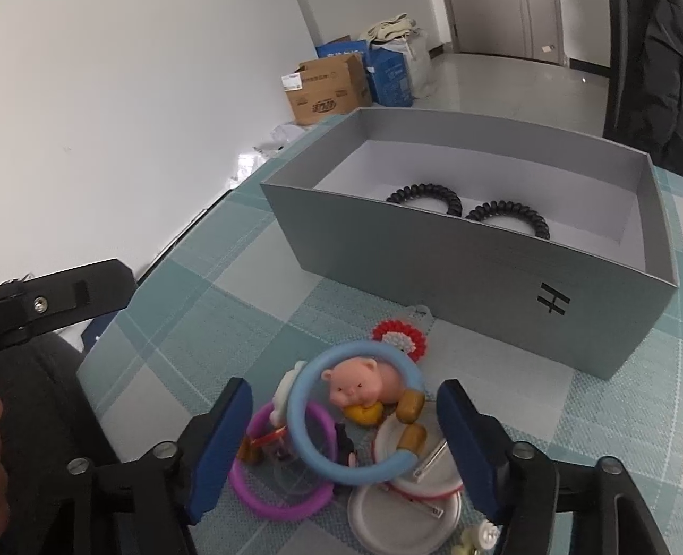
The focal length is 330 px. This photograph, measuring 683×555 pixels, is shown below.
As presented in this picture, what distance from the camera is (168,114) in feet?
2.70

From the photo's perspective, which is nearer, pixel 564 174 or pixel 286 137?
pixel 564 174

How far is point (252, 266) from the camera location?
0.705ft

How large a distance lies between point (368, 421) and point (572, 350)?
0.09 meters

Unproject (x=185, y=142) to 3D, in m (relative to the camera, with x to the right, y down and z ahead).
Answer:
(-0.500, -0.441, 0.904)

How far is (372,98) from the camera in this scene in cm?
119.5

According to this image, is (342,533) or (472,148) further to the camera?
(472,148)

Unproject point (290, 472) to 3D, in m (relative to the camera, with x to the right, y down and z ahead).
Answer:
(-0.022, 0.082, 0.119)

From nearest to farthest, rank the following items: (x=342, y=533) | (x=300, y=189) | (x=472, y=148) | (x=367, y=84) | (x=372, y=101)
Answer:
(x=342, y=533), (x=300, y=189), (x=472, y=148), (x=367, y=84), (x=372, y=101)

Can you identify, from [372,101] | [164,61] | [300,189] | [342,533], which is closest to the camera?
[342,533]

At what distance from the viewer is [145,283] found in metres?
0.24

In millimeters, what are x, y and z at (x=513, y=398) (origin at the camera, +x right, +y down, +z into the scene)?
(71, 49, 115)

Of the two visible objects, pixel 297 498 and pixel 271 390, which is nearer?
pixel 297 498

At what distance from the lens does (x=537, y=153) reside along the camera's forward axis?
0.490ft

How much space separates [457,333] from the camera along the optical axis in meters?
0.14

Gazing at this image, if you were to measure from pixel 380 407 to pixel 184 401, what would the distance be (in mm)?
109

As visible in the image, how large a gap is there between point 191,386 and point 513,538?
169 mm

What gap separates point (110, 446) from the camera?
14.6 centimetres

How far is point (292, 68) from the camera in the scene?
1099 millimetres

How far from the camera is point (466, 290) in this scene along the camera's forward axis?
0.411 feet

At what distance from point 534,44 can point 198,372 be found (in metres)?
2.59

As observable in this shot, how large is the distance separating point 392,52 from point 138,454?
1513 mm

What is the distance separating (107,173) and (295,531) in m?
1.01
